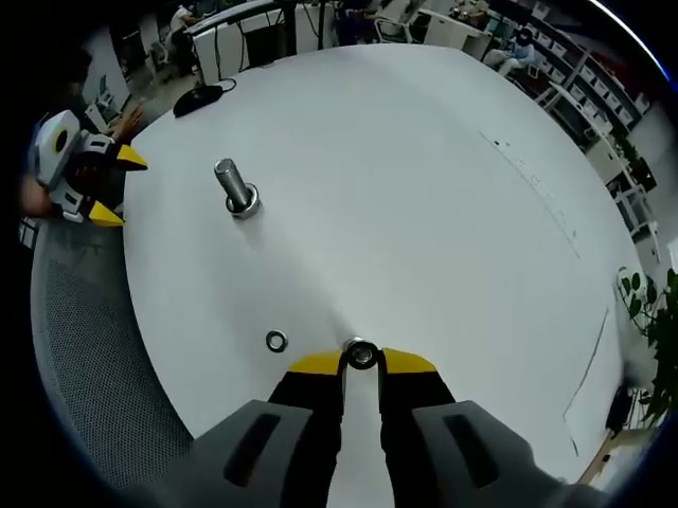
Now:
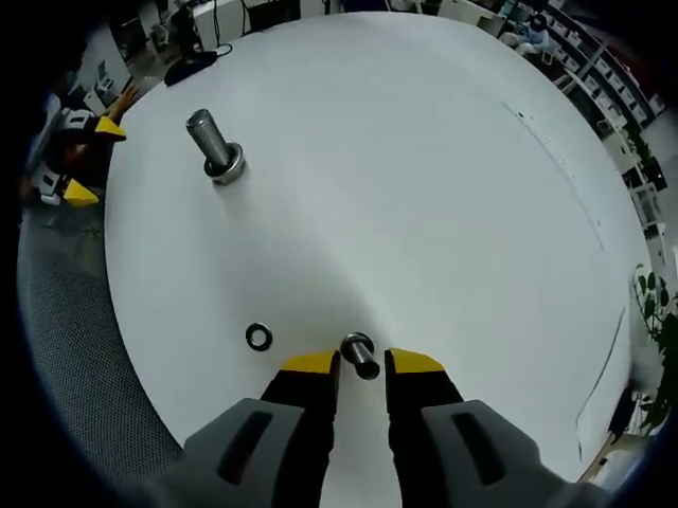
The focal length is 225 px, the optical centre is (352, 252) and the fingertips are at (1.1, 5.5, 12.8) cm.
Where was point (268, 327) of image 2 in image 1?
[283, 333]
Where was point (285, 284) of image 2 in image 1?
[296, 299]
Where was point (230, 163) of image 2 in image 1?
[249, 202]
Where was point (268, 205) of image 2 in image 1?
[281, 238]
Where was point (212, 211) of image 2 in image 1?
[231, 240]
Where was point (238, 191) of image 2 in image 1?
[255, 224]
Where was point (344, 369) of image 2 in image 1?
[350, 370]
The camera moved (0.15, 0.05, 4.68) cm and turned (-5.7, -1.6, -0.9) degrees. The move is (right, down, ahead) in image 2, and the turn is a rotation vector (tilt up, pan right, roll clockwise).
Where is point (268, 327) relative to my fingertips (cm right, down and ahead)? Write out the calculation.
In image 1: (283, 333)
Lens distortion: small
Corrected for the turn = (283, 333) rotated by (5.7, 1.6, 0.9) degrees = (291, 307)
Disparity in x = 291 − 268 = 23 px
Pixels from centre = 291 − 352 = -61 px
Depth = (focal length × move right − pixels from centre × move ahead) / disparity = (225 × 0.15 − (-61) × 4.68) / 23 = (33.75 − (-285.48)) / 23 = 319.23 / 23 = 13.9 cm
Right of the camera ≈ -5.7 cm
Down from the camera ≈ 5.0 cm
Offset = (right, down, depth) − fingertips = (-5.7, 5.0, 13.9) − (1.1, 5.5, 12.8) = (-6.8, -0.5, 1.1) cm
Between the fingers? no
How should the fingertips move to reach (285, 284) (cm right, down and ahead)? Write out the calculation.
In image 1: (296, 299)
Lens distortion: small
Corrected for the turn = (296, 299) rotated by (5.7, 1.6, 0.9) degrees = (303, 275)
Disparity in x = 303 − 285 = 18 px
Pixels from centre = 303 − 352 = -49 px
Depth = (focal length × move right − pixels from centre × move ahead) / disparity = (225 × 0.15 − (-49) × 4.68) / 18 = (33.75 − (-229.32)) / 18 = 263.07 / 18 = 14.6 cm
Right of the camera ≈ -4.5 cm
Down from the camera ≈ 2.1 cm
Offset = (right, down, depth) − fingertips = (-4.5, 2.1, 14.6) − (1.1, 5.5, 12.8) = (-5.6, -3.4, 1.8) cm
Between the fingers? no
